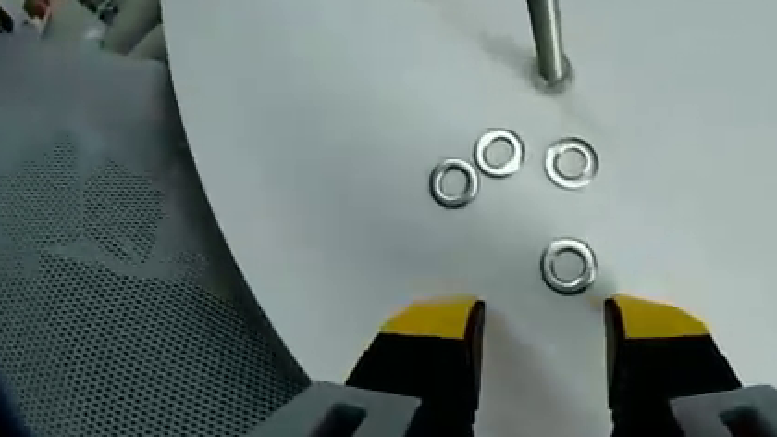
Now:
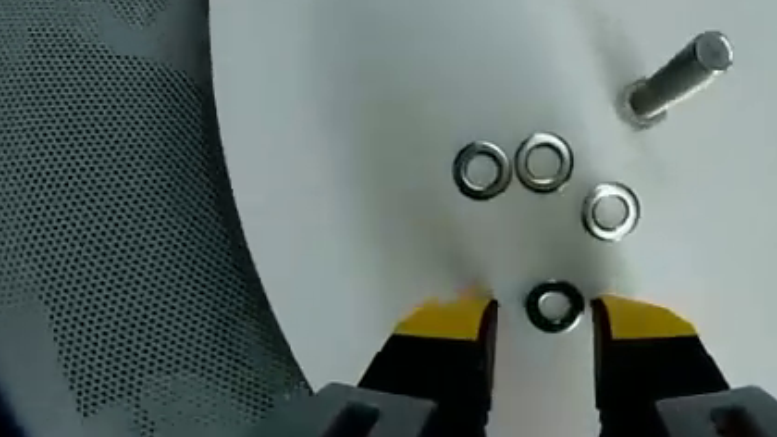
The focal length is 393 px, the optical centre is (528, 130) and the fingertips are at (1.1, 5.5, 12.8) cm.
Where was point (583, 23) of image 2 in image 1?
[482, 44]
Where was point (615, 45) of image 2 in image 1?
[512, 47]
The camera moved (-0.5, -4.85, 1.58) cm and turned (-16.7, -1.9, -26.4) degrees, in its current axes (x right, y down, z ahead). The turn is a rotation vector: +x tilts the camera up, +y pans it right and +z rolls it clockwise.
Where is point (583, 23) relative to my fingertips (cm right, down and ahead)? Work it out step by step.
Match in image 1: (482, 44)
Lens distortion: small
With the camera's turn undone = (482, 44) rotated by (16.7, 1.9, 26.4) degrees = (566, -94)
Parallax in y = -94 - 23 = -117 px
Pixels from centre = -94 - 130 = -224 px
Depth = (focal length · move down - pixels from centre · move ahead) / parallax = (393 · (-4.85) - (-224) · 1.58) / (-117) = (-1906.05 - (-353.92)) / (-117) = -1552.13 / (-117) = 13.3 cm
Right of the camera = (x - centre x) · depth / focal length = (583 - 528) · 13.3 / 393 = 1.9 cm
Down from the camera = (y - centre y) · depth / focal length = (23 - 130) · 13.3 / 393 = -3.6 cm
From the fingertips = (right, down, depth) - fingertips = (1.9, -3.6, 13.3) - (1.1, 5.5, 12.8) = (0.8, -9.1, 0.5) cm
Would closing now pinch that exact spot? no
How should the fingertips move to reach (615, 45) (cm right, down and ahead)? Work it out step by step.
Match in image 1: (512, 47)
Lens distortion: small
With the camera's turn undone = (512, 47) rotated by (16.7, 1.9, 26.4) degrees = (595, -75)
Parallax in y = -75 - 45 = -120 px
Pixels from centre = -75 - 130 = -205 px
Depth = (focal length · move down - pixels from centre · move ahead) / parallax = (393 · (-4.85) - (-205) · 1.58) / (-120) = (-1906.05 - (-323.9)) / (-120) = -1582.15 / (-120) = 13.2 cm
Right of the camera = (x - centre x) · depth / focal length = (615 - 528) · 13.2 / 393 = 2.9 cm
Down from the camera = (y - centre y) · depth / focal length = (45 - 130) · 13.2 / 393 = -2.9 cm
From the fingertips = (right, down, depth) - fingertips = (2.9, -2.9, 13.2) - (1.1, 5.5, 12.8) = (1.8, -8.4, 0.4) cm
Would closing now pinch that exact spot? no
